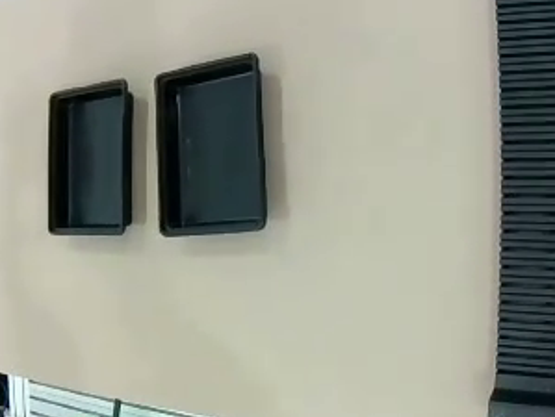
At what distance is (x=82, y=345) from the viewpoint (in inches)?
33.70

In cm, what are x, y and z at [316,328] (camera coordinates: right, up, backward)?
(4.1, -12.5, -68.2)

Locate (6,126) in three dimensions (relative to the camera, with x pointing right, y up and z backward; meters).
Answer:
(-0.407, 0.127, -0.943)

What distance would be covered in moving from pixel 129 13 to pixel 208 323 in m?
0.407

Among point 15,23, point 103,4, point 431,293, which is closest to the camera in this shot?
point 431,293

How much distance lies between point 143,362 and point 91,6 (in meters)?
0.480

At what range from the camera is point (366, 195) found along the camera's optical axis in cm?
65.9

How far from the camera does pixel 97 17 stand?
85.0 cm

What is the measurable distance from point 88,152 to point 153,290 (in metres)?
0.207

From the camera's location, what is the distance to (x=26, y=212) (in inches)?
35.98

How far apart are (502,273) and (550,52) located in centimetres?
20.3

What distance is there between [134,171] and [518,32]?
48.0cm

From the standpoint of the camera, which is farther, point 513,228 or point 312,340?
point 312,340

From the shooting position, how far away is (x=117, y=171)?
82.5 cm

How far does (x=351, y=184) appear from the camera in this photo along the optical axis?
0.667 m

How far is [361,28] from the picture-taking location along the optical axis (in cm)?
66.3

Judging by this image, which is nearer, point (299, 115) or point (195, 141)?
point (299, 115)

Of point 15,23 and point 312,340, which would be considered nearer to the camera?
point 312,340

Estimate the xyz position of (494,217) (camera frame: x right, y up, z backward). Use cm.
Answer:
(20.1, -0.7, -59.5)

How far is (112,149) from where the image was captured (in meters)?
0.829

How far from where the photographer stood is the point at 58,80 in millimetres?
885

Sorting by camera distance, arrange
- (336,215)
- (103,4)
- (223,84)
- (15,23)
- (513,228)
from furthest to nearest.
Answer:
(15,23) > (103,4) > (223,84) > (336,215) > (513,228)

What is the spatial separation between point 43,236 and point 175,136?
272 millimetres
